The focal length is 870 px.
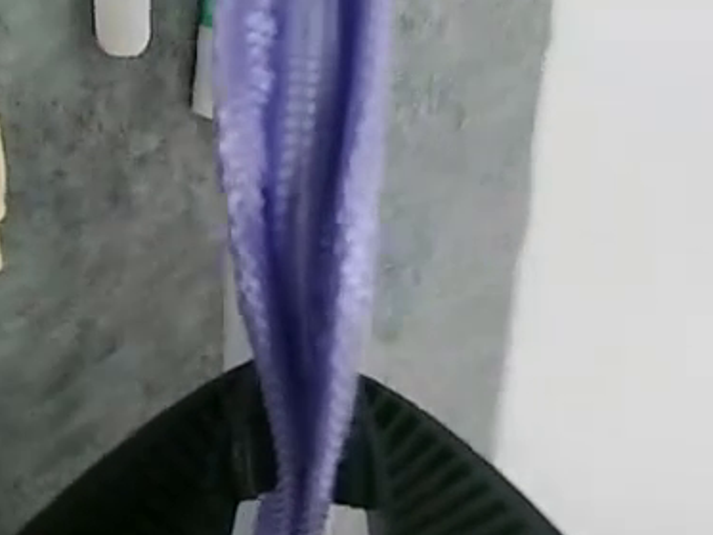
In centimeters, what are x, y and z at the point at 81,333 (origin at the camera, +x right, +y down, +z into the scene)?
(-6.9, 1.6, 21.6)

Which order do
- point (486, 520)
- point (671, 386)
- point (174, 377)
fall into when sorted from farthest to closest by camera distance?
point (671, 386) → point (174, 377) → point (486, 520)

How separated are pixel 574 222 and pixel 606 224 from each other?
0.016 metres

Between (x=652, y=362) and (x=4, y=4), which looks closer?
(x=4, y=4)

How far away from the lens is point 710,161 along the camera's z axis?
0.390 m

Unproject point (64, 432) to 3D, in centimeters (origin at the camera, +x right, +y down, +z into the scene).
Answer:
(-7.4, 4.2, 21.9)

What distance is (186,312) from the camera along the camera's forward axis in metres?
0.251

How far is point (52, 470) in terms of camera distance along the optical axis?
0.218m

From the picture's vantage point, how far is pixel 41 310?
0.203 m

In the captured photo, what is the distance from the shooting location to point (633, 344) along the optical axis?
17.23 inches

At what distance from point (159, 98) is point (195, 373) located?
87 millimetres

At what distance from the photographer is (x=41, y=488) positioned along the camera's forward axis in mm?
215

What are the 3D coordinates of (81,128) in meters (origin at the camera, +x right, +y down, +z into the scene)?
(-0.064, -0.032, 0.200)

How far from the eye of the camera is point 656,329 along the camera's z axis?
42.9cm

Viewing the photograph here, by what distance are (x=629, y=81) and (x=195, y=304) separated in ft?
0.781

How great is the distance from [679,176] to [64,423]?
0.295 metres

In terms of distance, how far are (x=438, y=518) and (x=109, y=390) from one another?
149 millimetres

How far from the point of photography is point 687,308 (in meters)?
0.417

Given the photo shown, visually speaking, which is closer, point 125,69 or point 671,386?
point 125,69

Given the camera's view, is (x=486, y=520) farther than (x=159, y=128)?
No

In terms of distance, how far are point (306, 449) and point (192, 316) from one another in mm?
137

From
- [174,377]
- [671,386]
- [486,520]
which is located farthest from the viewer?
[671,386]

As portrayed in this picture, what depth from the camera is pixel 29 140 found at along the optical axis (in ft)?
0.617
